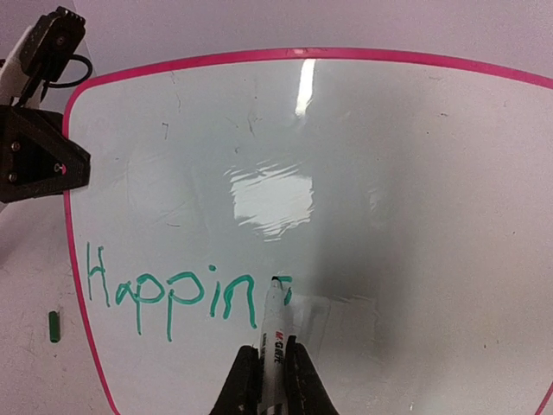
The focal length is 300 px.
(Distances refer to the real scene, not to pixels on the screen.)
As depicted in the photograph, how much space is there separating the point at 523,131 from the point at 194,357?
22.7cm

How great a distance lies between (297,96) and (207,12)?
0.46 metres

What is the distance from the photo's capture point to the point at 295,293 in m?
0.15

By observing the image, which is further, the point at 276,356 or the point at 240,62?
the point at 240,62

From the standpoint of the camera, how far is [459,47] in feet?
1.13

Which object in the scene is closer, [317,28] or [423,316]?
[423,316]

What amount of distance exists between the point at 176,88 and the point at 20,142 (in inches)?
4.82

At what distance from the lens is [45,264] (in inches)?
14.51

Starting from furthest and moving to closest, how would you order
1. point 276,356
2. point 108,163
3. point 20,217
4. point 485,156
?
point 20,217, point 108,163, point 485,156, point 276,356

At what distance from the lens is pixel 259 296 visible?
0.496ft

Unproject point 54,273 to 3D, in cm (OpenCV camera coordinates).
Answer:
(-32.1, 9.7, 35.6)

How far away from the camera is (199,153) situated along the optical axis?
5.73 inches

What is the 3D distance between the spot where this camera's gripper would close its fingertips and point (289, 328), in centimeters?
5.8

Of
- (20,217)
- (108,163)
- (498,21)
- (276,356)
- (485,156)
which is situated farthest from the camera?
(20,217)

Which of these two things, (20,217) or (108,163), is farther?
(20,217)

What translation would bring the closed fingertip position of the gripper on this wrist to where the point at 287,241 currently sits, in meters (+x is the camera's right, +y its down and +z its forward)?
(0.006, -0.035, 0.050)

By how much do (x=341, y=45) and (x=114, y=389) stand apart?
1.745ft

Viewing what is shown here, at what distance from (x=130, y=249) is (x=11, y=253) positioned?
0.45 meters

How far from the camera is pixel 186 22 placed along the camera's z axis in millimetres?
482

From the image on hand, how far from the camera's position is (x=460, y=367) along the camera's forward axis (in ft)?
0.44

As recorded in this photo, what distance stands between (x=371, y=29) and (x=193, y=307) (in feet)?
1.47

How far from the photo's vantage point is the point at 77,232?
6.70 inches

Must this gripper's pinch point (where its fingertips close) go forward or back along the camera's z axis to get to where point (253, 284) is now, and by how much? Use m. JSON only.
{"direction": "forward", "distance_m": 0.057}

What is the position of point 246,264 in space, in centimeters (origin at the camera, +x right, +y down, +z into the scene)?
(-1.2, 2.8, 15.0)

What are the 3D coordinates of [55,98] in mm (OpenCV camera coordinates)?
(-541, -277, 584)

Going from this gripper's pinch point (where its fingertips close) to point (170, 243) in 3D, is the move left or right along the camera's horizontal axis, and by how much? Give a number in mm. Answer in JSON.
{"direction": "left", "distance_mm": 57}

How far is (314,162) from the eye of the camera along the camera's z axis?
0.14 meters
